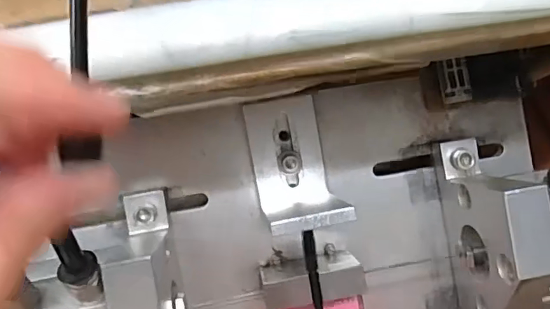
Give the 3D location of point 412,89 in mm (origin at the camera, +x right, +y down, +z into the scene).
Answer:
(77, -36, 268)

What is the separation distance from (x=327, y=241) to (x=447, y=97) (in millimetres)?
100

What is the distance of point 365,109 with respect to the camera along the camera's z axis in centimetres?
26.7

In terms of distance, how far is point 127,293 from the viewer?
0.194 metres

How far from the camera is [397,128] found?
26.8cm

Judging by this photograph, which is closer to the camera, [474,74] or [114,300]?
[114,300]

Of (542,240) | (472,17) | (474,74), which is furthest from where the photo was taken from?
(474,74)

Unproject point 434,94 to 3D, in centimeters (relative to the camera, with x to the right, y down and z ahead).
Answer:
(8.9, -3.4, 26.7)

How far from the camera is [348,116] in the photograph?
26.6 cm

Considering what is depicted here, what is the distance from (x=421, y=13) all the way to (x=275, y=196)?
0.124 m

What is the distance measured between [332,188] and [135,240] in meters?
0.105

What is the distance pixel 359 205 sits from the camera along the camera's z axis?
0.269m

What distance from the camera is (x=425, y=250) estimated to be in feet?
0.898

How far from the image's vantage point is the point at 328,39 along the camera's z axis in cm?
17.5

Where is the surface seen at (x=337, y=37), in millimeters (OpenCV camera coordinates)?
(23, -43, 175)

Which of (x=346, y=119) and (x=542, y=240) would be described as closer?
(x=542, y=240)

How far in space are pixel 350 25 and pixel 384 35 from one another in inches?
0.53

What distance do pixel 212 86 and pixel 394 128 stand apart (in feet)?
0.411

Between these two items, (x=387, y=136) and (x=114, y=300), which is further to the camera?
(x=387, y=136)

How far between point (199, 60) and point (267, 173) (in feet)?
0.323

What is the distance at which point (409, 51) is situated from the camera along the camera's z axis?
0.185 metres

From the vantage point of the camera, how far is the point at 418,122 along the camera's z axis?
0.883 ft

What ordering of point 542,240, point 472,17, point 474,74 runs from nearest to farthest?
point 472,17 < point 542,240 < point 474,74
